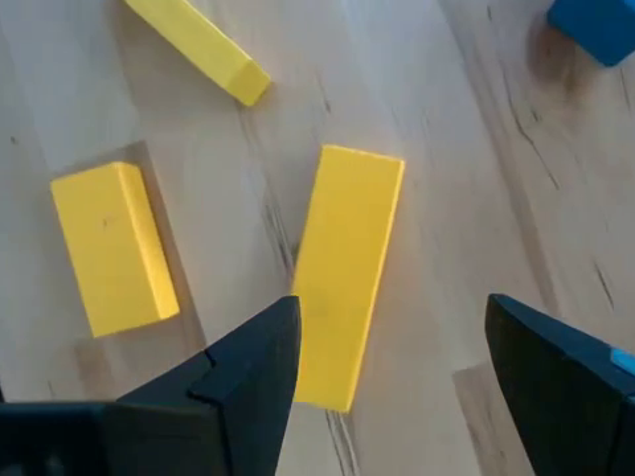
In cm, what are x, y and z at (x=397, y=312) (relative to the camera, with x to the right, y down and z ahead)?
(3.0, 2.7, 15.6)

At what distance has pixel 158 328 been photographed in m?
0.175

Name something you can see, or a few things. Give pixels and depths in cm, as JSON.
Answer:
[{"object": "blue block", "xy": [613, 23], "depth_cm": 12.0}, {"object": "long yellow bar", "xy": [345, 273], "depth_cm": 14.5}, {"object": "shorter yellow block", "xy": [115, 247], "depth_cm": 16.3}, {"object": "thin yellow bar", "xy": [193, 46], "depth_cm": 14.5}]

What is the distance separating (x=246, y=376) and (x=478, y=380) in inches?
4.39

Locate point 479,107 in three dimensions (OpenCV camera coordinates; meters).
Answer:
(0.058, -0.046, 0.147)

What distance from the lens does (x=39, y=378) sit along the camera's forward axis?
0.187 meters

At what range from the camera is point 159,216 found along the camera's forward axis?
17.3 cm

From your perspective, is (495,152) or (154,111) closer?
(495,152)

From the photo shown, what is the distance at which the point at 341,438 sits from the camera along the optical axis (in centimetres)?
16.2

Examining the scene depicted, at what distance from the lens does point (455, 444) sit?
153mm

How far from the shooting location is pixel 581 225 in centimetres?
14.1

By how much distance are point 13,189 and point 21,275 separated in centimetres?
3.5

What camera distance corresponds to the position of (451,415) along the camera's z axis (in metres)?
0.153

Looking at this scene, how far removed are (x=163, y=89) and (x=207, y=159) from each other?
0.033 metres

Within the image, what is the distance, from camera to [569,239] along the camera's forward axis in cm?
14.2

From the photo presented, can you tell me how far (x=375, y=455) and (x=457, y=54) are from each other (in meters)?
0.150

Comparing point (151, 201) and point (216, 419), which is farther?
point (151, 201)

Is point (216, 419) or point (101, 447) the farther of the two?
point (216, 419)
